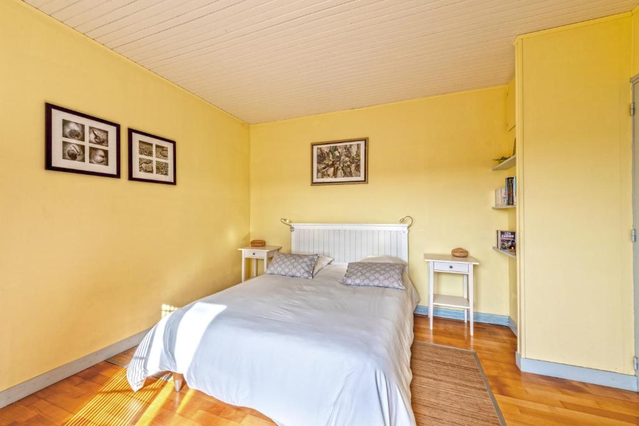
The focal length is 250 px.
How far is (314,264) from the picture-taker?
9.70 ft

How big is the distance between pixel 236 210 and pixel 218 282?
3.48 feet

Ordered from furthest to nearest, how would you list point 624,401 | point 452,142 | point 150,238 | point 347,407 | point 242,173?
point 242,173, point 452,142, point 150,238, point 624,401, point 347,407

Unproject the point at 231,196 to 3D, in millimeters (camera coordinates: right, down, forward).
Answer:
(-1294, -240, 3715)

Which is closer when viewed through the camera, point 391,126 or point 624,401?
point 624,401

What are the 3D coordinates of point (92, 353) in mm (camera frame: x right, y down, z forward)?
(-1884, 1163, 2084)

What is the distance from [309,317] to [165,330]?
3.31ft

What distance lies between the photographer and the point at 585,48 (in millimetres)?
1898

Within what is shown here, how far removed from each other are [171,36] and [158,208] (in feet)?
5.20

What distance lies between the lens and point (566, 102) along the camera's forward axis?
1944 mm

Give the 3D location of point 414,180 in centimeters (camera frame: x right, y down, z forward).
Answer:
(121, -41, 319)

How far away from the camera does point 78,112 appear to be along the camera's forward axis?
6.56ft

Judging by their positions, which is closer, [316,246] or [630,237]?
[630,237]

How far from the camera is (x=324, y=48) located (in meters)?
2.20

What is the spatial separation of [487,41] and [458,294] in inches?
102

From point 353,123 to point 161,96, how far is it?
230 cm

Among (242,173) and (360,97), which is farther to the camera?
(242,173)

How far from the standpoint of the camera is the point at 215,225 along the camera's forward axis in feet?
11.2

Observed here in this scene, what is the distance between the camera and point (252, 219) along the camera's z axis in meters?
4.11

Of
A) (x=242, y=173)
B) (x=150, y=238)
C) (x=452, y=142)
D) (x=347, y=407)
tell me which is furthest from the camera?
(x=242, y=173)

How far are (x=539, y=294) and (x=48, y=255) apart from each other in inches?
147

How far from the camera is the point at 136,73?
2.44m

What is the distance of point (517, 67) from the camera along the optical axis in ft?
6.79
